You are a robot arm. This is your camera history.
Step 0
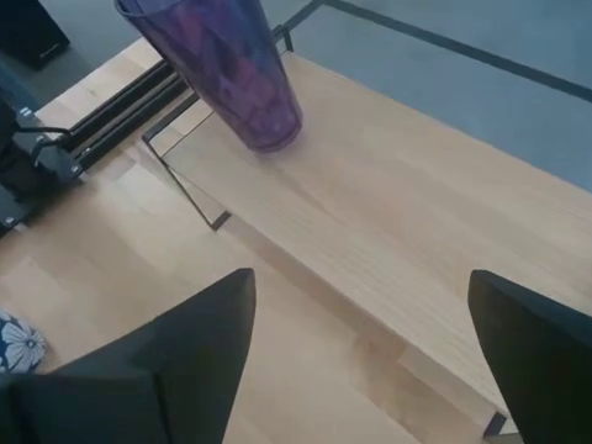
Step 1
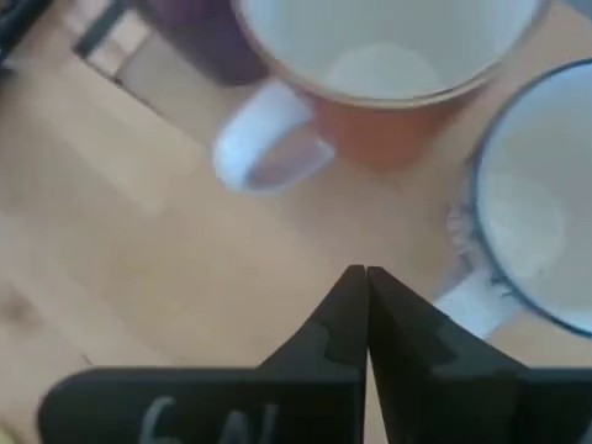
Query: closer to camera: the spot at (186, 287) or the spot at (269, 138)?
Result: the spot at (269, 138)
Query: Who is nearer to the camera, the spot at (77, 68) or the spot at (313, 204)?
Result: the spot at (313, 204)
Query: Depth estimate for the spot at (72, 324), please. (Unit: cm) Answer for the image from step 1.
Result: 41.0 cm
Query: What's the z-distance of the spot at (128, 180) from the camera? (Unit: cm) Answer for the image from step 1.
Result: 41.8 cm
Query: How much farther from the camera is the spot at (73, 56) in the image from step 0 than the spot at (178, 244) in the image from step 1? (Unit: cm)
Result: 182.8 cm
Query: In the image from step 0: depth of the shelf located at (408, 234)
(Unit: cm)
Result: 32.7 cm
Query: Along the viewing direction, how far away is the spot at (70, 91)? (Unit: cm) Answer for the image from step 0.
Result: 74.6 cm
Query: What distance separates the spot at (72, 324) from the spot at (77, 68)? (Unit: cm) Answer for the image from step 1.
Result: 26.7 cm
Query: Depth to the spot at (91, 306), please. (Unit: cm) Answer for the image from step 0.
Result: 52.3 cm
